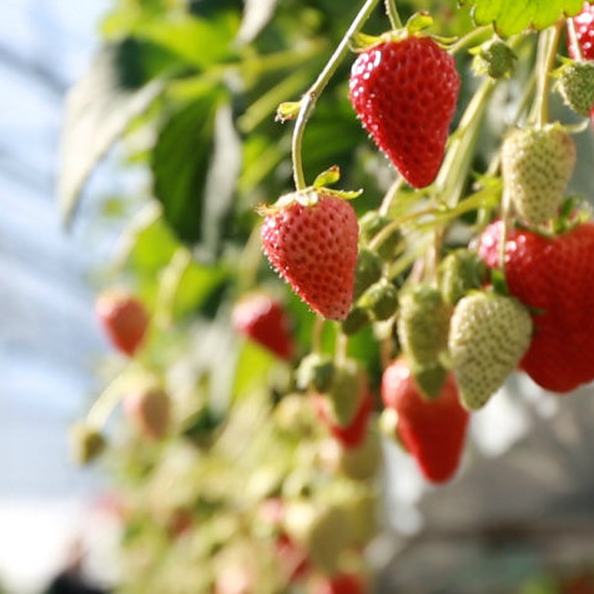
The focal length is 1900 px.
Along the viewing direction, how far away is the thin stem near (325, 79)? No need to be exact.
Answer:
Estimated at 18 inches.
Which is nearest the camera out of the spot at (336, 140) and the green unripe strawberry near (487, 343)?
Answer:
The green unripe strawberry near (487, 343), by the look of it.
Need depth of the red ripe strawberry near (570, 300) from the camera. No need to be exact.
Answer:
Maybe 20 inches.
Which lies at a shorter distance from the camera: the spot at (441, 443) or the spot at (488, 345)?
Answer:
The spot at (488, 345), it seems.
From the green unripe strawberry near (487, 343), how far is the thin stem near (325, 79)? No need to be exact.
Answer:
The distance is about 4 inches.
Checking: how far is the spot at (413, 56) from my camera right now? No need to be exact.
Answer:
Its depth is about 19 inches.
